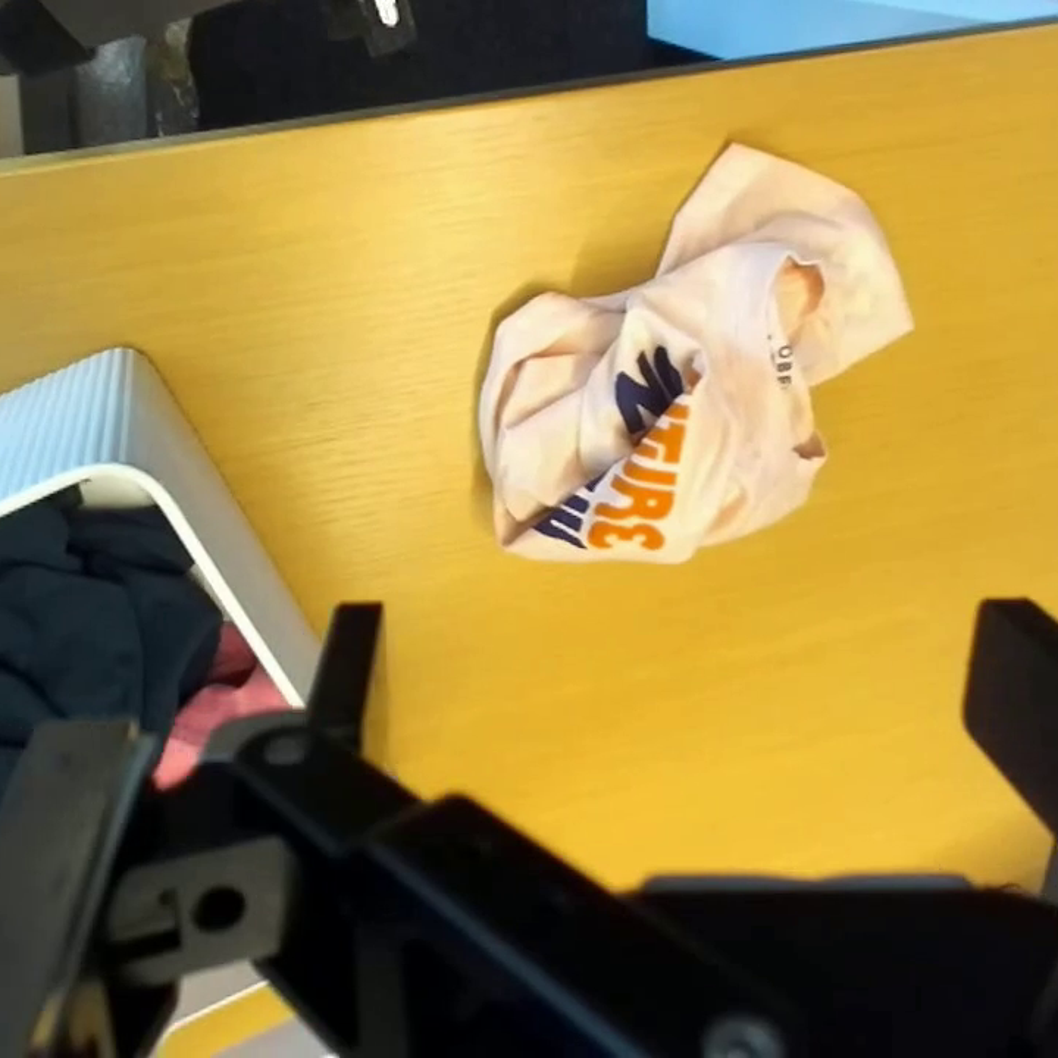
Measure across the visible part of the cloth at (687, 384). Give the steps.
Actual size ~ 27.1 cm
Endpoints: (495, 532), (882, 235)
Apparent size = sqrt((882 - 495)**2 + (532 - 235)**2) = 488 px
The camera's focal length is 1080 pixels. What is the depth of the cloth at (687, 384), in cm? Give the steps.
Distance from the camera = focal length * actual size / apparent size = 1080 * 27.1 / 488 = 60.0 cm
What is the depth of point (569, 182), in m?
0.546
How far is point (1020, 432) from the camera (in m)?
0.693
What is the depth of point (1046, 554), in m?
0.748
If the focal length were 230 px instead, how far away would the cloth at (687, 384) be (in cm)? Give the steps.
Distance from the camera = focal length * actual size / apparent size = 230 * 27.1 / 488 = 12.8 cm
